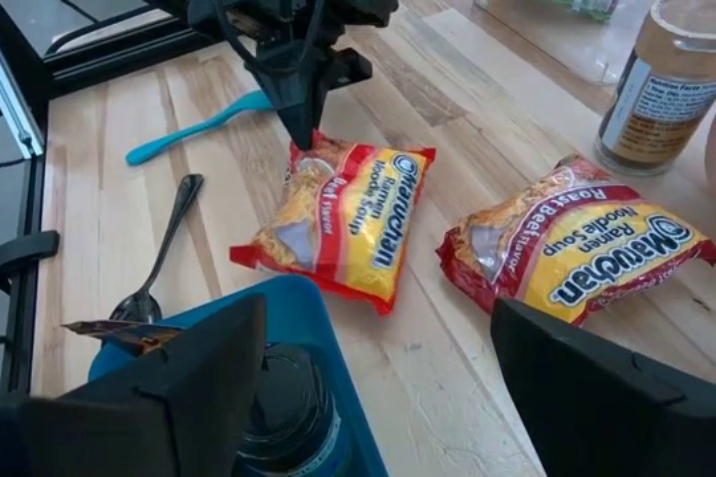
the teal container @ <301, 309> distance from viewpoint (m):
0.242
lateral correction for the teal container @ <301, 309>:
left
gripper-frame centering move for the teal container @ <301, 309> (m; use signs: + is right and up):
(-0.033, -0.066)
